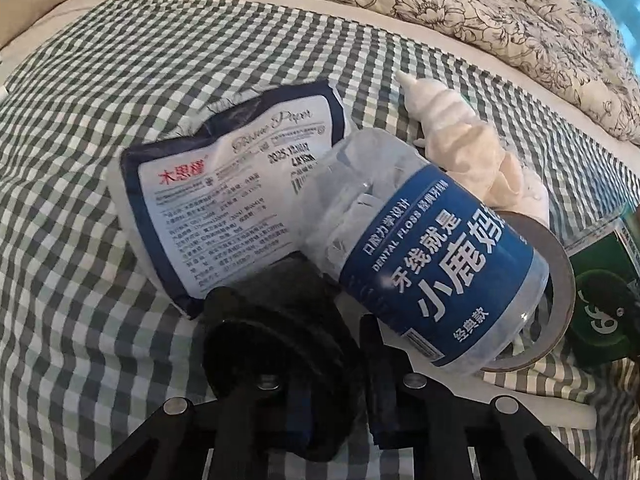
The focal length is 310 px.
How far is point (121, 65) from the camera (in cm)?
20.0
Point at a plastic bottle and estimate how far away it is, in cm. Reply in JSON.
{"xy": [424, 257], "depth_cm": 8.8}
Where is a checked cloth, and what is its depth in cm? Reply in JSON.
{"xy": [97, 370], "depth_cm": 10.5}
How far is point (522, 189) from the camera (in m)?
0.16
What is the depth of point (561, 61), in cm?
36.6
